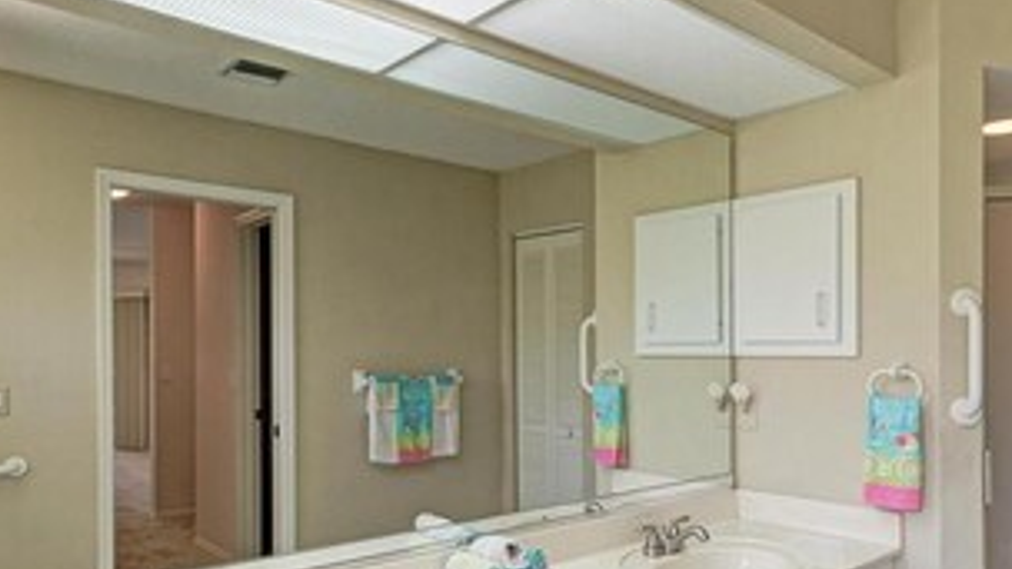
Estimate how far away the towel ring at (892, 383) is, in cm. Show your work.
Endpoints: (867, 382), (924, 387)
Real size ≈ 16.3 cm
Size in the image = sqrt((924 - 867)^2 + (387 - 382)^2) = 57 px
Focal length ≈ 800 px
Depth = focal length * real size / size in the image = 800 * 16.3 / 57 = 228.8 cm
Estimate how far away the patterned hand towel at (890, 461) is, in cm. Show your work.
Endpoints: (895, 393), (893, 513)
Real size ≈ 33.7 cm
Size in the image = sqrt((895 - 893)^2 + (513 - 393)^2) = 120 px
Depth = focal length * real size / size in the image = 800 * 33.7 / 120 = 224.7 cm
